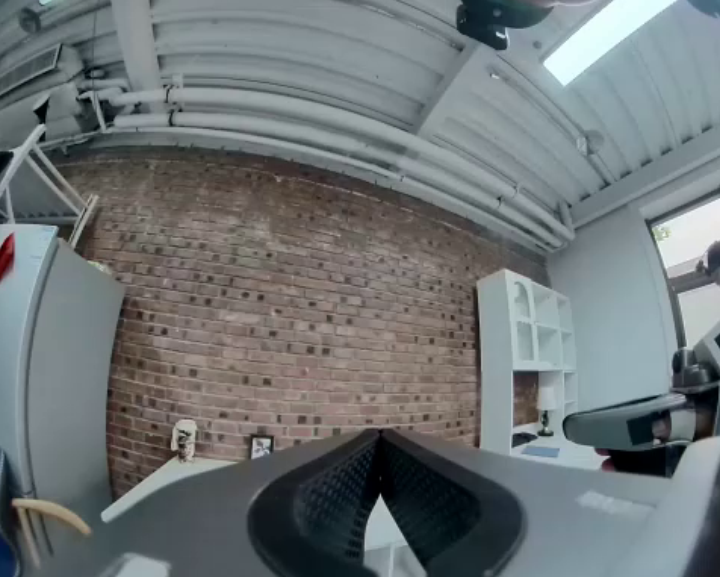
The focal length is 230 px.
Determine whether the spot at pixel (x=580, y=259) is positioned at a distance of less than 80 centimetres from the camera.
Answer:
No
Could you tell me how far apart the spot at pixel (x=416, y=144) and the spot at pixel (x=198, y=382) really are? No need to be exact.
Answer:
165 centimetres
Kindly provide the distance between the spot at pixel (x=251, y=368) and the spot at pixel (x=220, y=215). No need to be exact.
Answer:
83 centimetres
